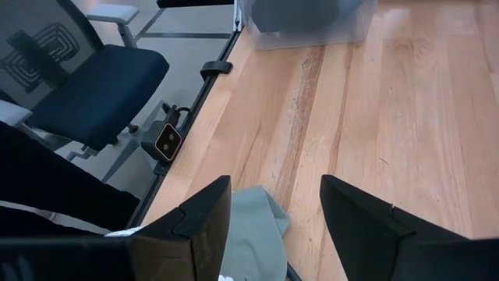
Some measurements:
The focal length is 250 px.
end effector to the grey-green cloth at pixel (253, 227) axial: 13.2 cm.
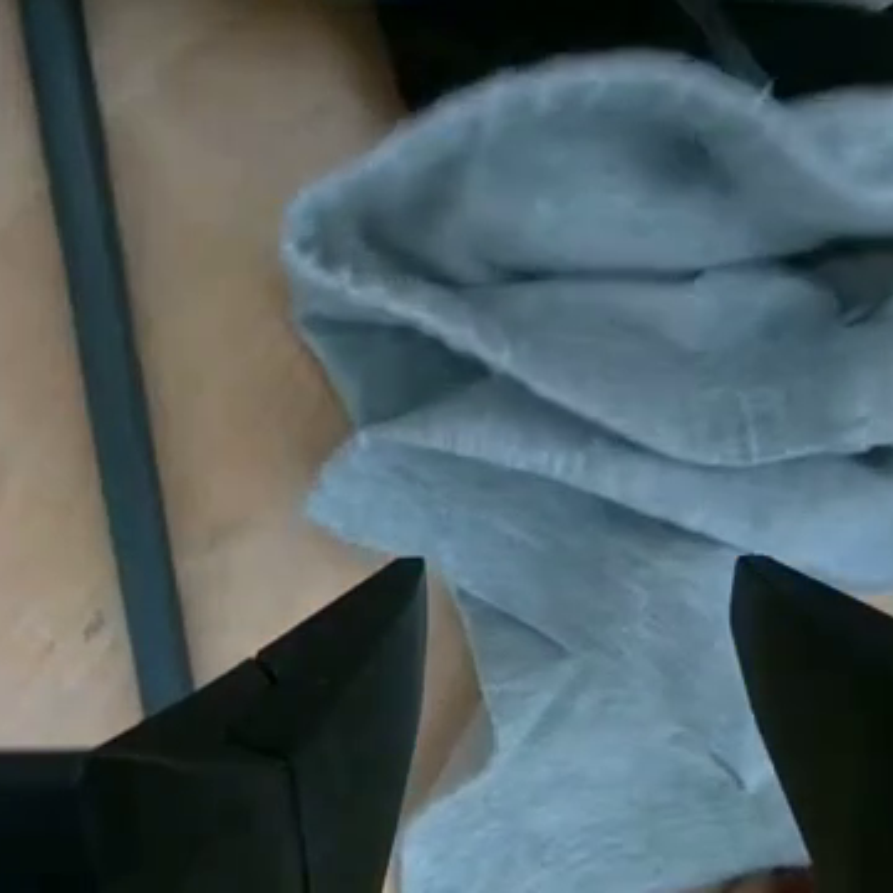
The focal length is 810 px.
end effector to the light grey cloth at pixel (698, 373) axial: 3.2 cm.
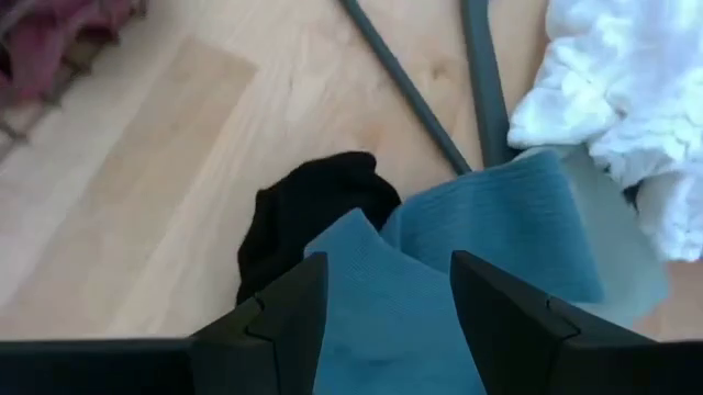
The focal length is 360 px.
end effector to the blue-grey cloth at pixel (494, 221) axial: 8.9 cm.
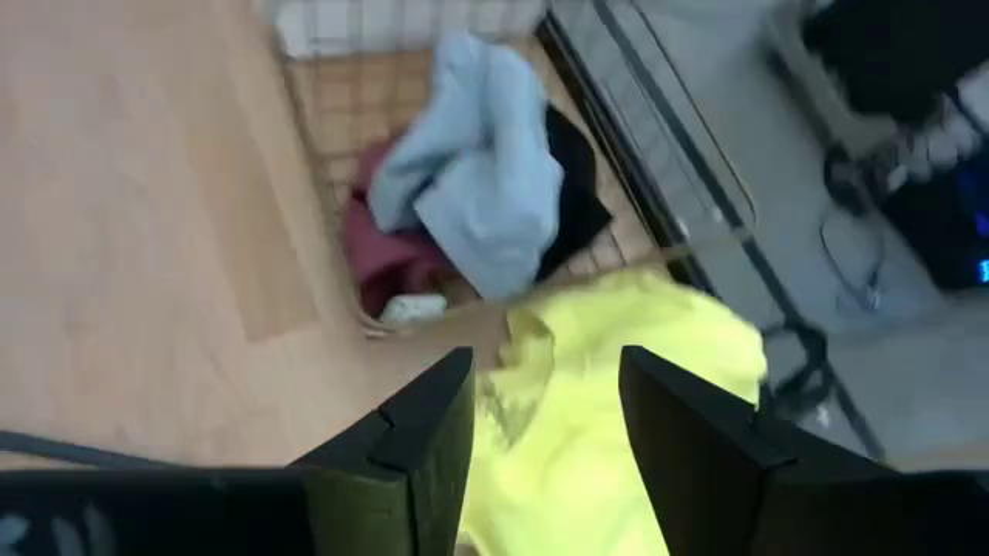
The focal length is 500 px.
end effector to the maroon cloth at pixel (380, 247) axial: 21.1 cm.
